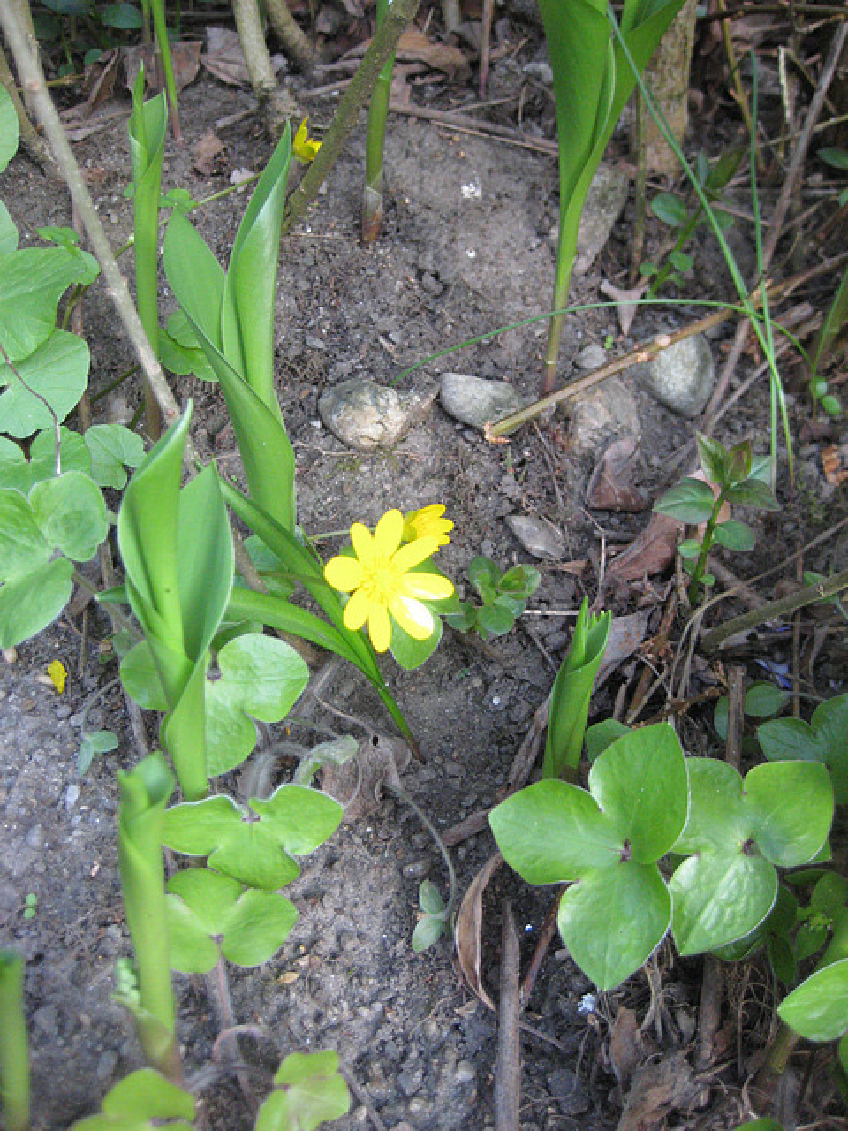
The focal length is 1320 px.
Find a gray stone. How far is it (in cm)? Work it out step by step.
Position in the image: (371, 412)
Opposite edges: (320, 416), (426, 410)
Apparent span = √((426 − 320)² + (416 − 410)²) = 106 px
True span ≈ 4.0 cm
Distance from the camera = focal length × true span ÷ apparent span = 1320 × 4.0 ÷ 106 = 49.8 cm
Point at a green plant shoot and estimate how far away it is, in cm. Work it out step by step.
Position in the image: (244, 331)
Opposite edges: (272, 518), (287, 126)
Apparent span = √((287 − 272)² + (518 − 126)²) = 392 px
True span ≈ 11.4 cm
Distance from the camera = focal length × true span ÷ apparent span = 1320 × 11.4 ÷ 392 = 38.4 cm
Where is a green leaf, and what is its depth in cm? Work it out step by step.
Position in the image: (255, 836)
Opposite edges: (163, 840), (338, 826)
Apparent span = √((338 − 163)² + (840 − 826)²) = 176 px
True span ≈ 5.1 cm
Distance from the camera = focal length × true span ÷ apparent span = 1320 × 5.1 ÷ 176 = 38.2 cm
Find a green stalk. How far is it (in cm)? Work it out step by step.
Position in the image: (149, 223)
Opposite edges: (142, 68), (152, 439)
Apparent span = √((152 − 142)² + (439 − 68)²) = 371 px
True span ≈ 11.2 cm
Distance from the camera = focal length × true span ÷ apparent span = 1320 × 11.2 ÷ 371 = 39.8 cm
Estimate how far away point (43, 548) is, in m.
0.394
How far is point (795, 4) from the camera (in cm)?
58.8
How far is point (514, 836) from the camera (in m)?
0.383
